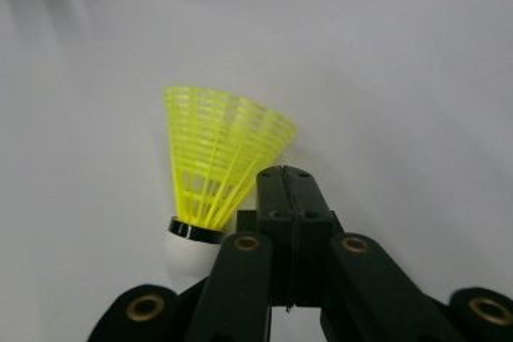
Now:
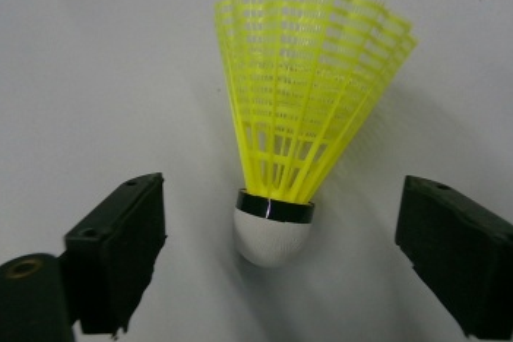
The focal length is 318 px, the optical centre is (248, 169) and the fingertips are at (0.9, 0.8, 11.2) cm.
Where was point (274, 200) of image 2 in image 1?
[193, 226]
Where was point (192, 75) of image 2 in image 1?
[153, 128]
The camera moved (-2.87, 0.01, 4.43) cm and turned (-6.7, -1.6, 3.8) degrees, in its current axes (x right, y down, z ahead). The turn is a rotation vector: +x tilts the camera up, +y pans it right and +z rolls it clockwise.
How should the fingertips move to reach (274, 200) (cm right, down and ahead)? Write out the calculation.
In image 1: (193, 226)
Lens distortion: small
Corrected for the turn = (193, 226) rotated by (6.7, 1.6, -3.8) degrees = (205, 191)
Shift in x = 205 - 274 = -69 px
Pixels from centre = 205 - 248 = -43 px
Depth = (focal length * move right - pixels from centre * move ahead) / shift = (318 * (-2.87) - (-43) * 4.43) / (-69) = (-912.66 - (-190.49)) / (-69) = -722.17 / (-69) = 10.5 cm
Right of the camera = (x - centre x) * depth / focal length = (274 - 248) * 10.5 / 318 = 0.9 cm
Down from the camera = (y - centre y) * depth / focal length = (200 - 169) * 10.5 / 318 = 1.0 cm
Offset = (right, down, depth) - fingertips = (0.9, 1.0, 10.5) - (0.9, 0.8, 11.2) = (0.0, 0.2, -0.7) cm
Between the fingers? yes
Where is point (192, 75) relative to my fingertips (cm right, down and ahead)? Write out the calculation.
In image 1: (153, 128)
Lens distortion: small
Corrected for the turn = (153, 128) rotated by (6.7, 1.6, -3.8) degrees = (157, 96)
Shift in x = 157 - 192 = -35 px
Pixels from centre = 157 - 248 = -91 px
Depth = (focal length * move right - pixels from centre * move ahead) / shift = (318 * (-2.87) - (-91) * 4.43) / (-35) = (-912.66 - (-403.13)) / (-35) = -509.53 / (-35) = 14.6 cm
Right of the camera = (x - centre x) * depth / focal length = (192 - 248) * 14.6 / 318 = -2.6 cm
Down from the camera = (y - centre y) * depth / focal length = (75 - 169) * 14.6 / 318 = -4.3 cm
Offset = (right, down, depth) - fingertips = (-2.6, -4.3, 14.6) - (0.9, 0.8, 11.2) = (-3.5, -5.1, 3.4) cm
Between the fingers? no
